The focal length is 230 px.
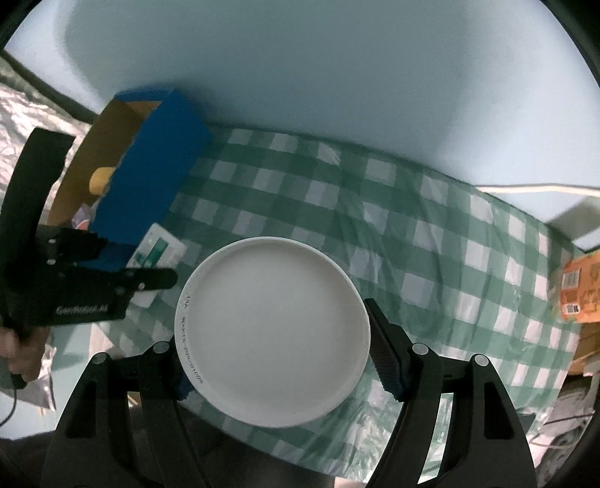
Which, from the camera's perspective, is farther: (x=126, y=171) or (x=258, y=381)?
(x=126, y=171)

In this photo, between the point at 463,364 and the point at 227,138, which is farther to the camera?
the point at 227,138

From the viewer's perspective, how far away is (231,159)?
0.310 meters

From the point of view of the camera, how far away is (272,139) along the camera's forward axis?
300mm

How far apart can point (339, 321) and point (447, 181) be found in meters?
0.253

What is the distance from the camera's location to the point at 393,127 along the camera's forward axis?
0.688 feet

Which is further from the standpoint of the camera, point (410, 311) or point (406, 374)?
point (410, 311)

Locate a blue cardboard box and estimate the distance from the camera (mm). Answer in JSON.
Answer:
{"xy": [150, 180], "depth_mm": 249}

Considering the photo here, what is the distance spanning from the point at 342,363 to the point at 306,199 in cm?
21.7

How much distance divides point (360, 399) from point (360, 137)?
298 millimetres

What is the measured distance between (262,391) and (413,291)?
198mm

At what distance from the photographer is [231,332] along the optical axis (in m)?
0.079

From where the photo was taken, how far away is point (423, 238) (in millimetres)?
225

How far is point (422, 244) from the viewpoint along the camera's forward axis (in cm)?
22.3

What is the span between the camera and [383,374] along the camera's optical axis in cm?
7.7

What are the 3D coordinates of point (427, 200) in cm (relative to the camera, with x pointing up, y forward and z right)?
(5.6, 23.3, 15.4)

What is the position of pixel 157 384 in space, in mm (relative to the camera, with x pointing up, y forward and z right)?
(-44, 56, -45)

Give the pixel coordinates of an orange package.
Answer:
(579, 293)

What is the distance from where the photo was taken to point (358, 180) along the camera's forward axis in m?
0.258
